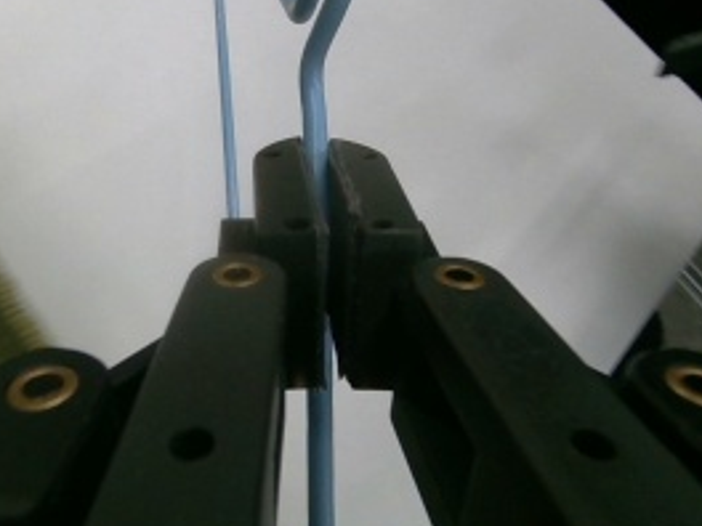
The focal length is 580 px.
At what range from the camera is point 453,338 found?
6.9 centimetres

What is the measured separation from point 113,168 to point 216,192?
65mm

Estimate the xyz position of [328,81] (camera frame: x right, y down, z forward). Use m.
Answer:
(-0.018, -0.136, 0.427)

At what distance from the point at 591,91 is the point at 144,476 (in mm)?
580

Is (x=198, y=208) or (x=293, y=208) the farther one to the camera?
(x=198, y=208)

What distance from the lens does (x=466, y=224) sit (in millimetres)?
434

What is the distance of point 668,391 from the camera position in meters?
0.066

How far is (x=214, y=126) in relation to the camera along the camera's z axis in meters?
0.374

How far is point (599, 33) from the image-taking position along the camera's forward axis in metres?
0.588

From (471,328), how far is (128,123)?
0.333 m

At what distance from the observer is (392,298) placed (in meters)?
0.090

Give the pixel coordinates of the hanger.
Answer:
(315, 96)

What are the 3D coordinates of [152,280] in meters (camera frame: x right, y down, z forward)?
(-0.115, 0.010, 0.322)

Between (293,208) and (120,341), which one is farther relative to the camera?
(120,341)

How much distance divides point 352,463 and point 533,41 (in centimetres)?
41.3

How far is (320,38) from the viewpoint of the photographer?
0.393 ft

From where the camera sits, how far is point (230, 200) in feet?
1.179

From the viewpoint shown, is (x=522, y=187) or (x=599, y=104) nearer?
(x=522, y=187)
